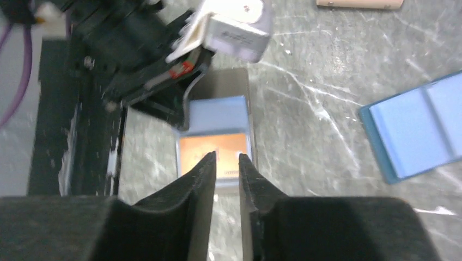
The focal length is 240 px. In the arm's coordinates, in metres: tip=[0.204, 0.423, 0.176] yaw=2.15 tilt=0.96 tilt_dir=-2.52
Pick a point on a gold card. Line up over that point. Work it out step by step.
Gold card: at (228, 144)
Spot straight below the gripper: (237, 155)
Gap right in the image ≈ -0.011 m
Gap up in the image ≈ 0.013 m
Image right, in the arm's axes = (cos(yaw), sin(yaw)) = (cos(2.15), sin(2.15)) = (-0.547, 0.837)
Image up, in the arm's axes = (-sin(yaw), cos(yaw)) = (-0.837, -0.547)
Move = gap right × image right + gap up × image up = -0.011 × (-0.547, 0.837) + 0.013 × (-0.837, -0.547) = (-0.005, -0.016) m
New position = tip + move = (0.204, 0.423) + (-0.005, -0.016) = (0.199, 0.407) m
Length of the move = √((-0.005)² + (-0.016)²) = 0.017 m
Lined up before the move (within 0.02 m)? 0.017 < 0.02, so yes
